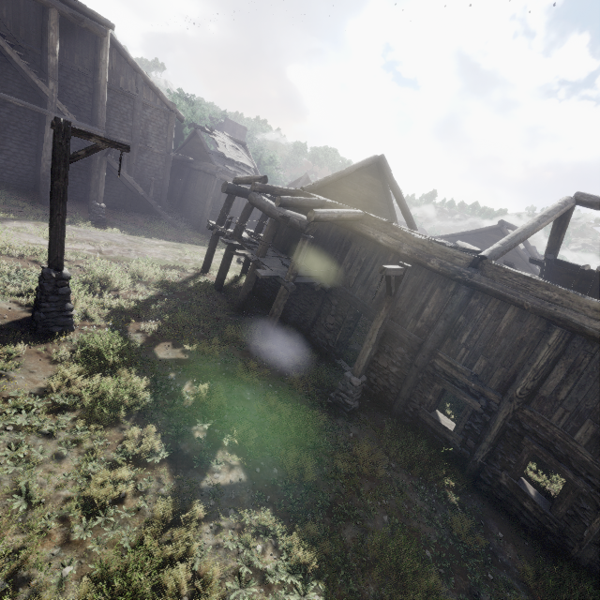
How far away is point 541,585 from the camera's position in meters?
5.82

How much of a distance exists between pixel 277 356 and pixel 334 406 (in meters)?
2.89

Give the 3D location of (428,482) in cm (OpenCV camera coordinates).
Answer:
(331, 468, 770)

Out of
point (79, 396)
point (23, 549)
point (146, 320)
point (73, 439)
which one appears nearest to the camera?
point (23, 549)

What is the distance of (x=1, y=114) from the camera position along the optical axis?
1670 cm

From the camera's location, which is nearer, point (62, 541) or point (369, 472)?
point (62, 541)

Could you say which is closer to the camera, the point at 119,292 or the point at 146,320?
the point at 146,320

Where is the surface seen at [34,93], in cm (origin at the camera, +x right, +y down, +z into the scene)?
(-1527, -1188, 1723)

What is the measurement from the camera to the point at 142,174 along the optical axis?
22.7 metres

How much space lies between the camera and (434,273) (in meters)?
9.44

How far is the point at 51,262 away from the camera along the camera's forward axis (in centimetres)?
758

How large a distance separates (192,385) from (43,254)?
8.38 meters

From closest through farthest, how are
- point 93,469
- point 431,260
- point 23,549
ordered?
1. point 23,549
2. point 93,469
3. point 431,260

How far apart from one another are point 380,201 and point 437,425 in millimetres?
13997

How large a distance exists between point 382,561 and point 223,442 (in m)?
3.81

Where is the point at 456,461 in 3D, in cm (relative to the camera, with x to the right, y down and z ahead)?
(442, 458, 850)

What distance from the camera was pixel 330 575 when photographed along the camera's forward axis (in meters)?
4.95

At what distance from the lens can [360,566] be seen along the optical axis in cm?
532

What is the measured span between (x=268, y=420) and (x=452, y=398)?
831 centimetres

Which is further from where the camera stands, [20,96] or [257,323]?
[20,96]

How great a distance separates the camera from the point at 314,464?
278 inches

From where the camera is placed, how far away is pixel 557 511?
6898mm

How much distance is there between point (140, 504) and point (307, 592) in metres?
3.04
